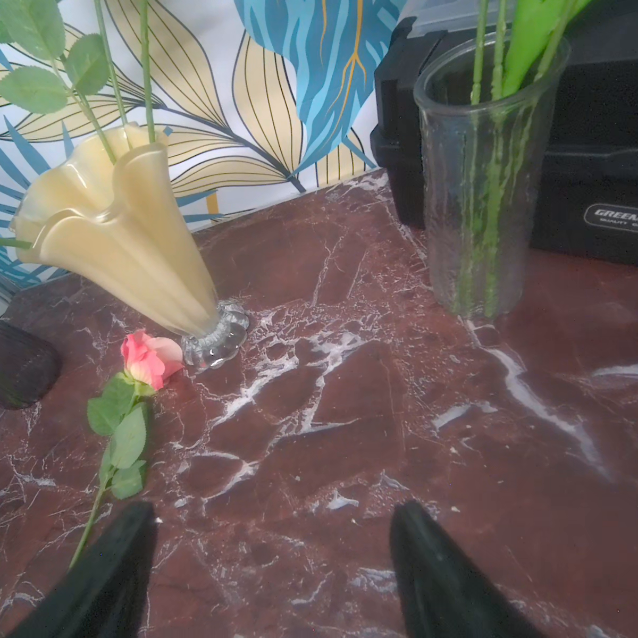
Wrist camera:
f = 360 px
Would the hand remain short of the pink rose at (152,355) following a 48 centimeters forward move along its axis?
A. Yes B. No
B.

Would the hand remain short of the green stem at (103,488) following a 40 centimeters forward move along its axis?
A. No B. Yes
A.

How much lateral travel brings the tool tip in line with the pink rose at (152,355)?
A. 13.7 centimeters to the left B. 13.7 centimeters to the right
A.

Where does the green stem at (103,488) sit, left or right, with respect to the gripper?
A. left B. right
A.

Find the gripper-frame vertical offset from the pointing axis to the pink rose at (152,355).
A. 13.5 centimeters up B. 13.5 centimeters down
B.

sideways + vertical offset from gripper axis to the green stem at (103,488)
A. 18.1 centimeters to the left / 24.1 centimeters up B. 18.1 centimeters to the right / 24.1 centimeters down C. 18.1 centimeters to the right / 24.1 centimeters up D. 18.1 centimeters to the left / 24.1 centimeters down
D.

